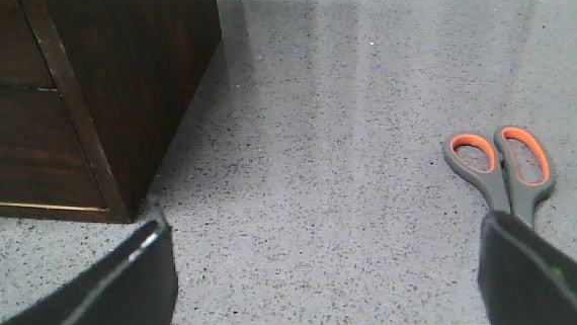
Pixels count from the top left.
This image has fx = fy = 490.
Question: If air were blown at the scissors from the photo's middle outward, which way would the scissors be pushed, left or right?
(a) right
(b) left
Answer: (a) right

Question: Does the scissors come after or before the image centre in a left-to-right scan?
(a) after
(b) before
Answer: (a) after

